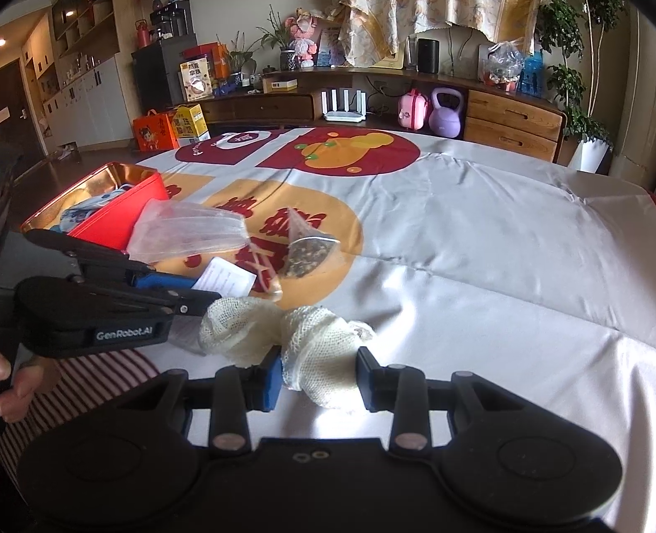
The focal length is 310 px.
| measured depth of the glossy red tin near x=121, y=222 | 26.9 cm |
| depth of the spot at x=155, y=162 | 50.7 cm |
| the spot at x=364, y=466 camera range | 4.9 cm |
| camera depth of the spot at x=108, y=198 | 26.3 cm |
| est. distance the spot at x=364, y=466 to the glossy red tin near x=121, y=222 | 32.5 cm |
